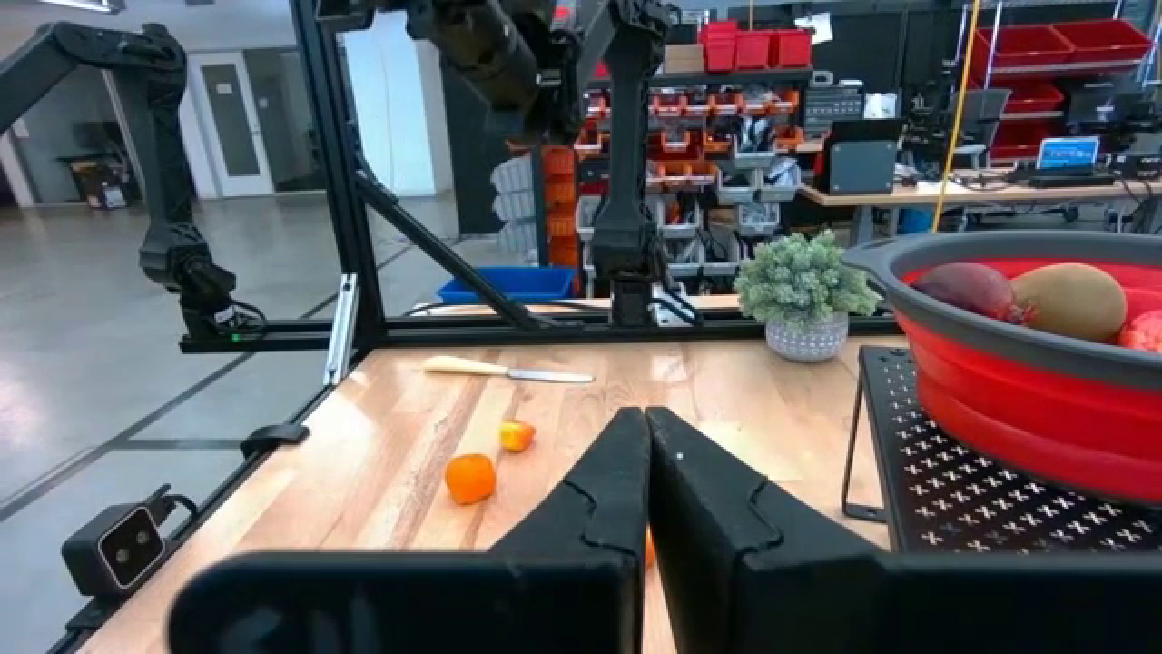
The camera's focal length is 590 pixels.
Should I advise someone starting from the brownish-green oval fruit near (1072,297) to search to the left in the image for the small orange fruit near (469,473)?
yes
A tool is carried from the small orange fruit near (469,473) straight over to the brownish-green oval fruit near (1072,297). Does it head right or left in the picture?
right
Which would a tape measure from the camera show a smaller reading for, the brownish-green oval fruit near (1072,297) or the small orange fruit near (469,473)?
the brownish-green oval fruit
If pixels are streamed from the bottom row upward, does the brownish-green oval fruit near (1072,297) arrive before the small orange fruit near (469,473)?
no
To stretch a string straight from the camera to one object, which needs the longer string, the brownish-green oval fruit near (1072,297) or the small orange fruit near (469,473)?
the small orange fruit
